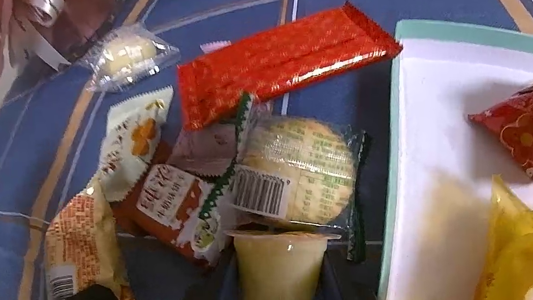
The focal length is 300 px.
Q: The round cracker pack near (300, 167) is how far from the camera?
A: 12.7 cm.
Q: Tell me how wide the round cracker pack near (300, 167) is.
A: 5.2 cm.
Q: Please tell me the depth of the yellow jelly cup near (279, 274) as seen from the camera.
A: 10.7 cm.
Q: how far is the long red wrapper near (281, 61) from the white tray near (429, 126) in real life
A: 8.8 cm.
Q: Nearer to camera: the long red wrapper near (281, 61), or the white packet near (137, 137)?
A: The long red wrapper.
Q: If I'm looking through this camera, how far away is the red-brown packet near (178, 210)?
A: 15.0 cm.
